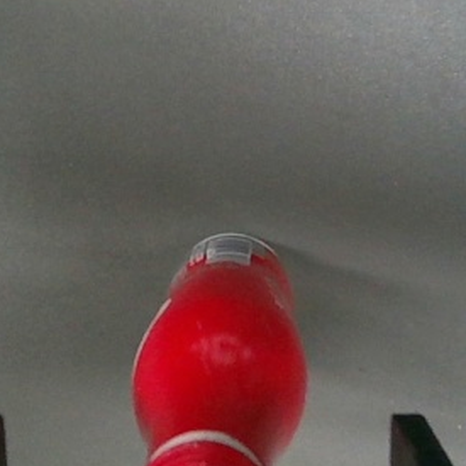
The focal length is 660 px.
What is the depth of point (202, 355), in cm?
16.1
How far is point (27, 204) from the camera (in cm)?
29.5
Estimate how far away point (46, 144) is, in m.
0.29
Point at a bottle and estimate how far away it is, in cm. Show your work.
Position in the image: (221, 363)
Edge pixels: (138, 419), (297, 424)
Size in pixels = sqrt((297 - 138)^2 + (424 - 419)^2) = 159 px
Real size: about 4.1 cm
Depth = focal length * real size / size in pixels = 660 * 4.1 / 159 = 17.0 cm
